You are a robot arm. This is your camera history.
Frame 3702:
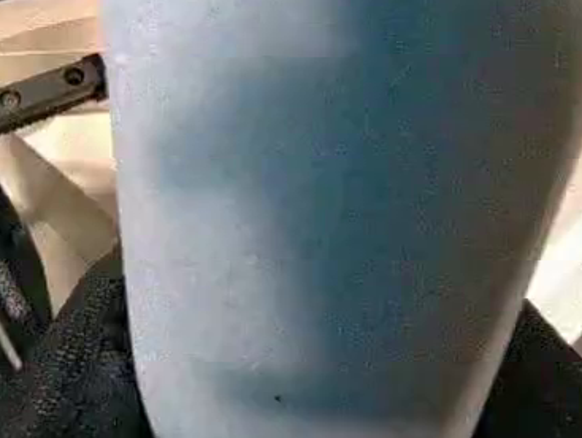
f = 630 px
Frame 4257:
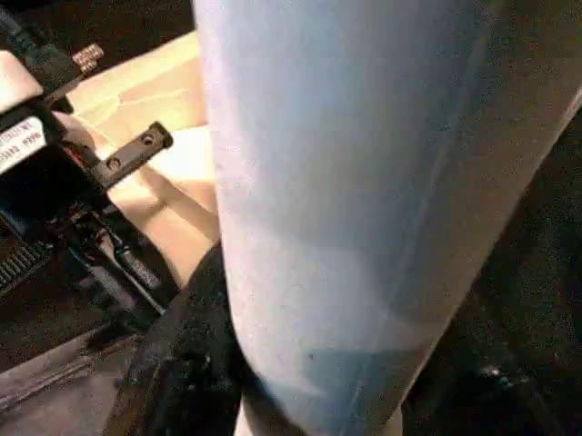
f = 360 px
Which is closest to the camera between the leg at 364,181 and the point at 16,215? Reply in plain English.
Pretty sure it's the leg at 364,181.
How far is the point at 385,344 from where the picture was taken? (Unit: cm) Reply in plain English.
Close to 6.1 centimeters.
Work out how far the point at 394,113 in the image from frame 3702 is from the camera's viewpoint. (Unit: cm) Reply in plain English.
It's roughly 4.4 centimeters from the lens.
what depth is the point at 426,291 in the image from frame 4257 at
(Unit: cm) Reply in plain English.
The camera is 5.4 centimeters from the point at 426,291 in the image from frame 4257.
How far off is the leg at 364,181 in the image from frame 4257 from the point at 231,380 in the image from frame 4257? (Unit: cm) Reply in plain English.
About 5.3 centimeters.
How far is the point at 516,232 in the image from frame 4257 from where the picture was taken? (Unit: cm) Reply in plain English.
24.4 centimeters.
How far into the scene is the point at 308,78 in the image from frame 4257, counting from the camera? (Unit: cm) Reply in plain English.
Estimated at 3.8 centimeters.
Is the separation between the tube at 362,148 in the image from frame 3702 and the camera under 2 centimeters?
No.
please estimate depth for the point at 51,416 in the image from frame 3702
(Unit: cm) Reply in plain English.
The camera is 6.6 centimeters from the point at 51,416 in the image from frame 3702.
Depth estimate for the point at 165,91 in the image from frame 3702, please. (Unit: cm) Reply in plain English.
It's 4.6 centimeters away.
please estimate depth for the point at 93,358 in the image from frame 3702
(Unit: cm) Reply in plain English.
That's 7.4 centimeters.
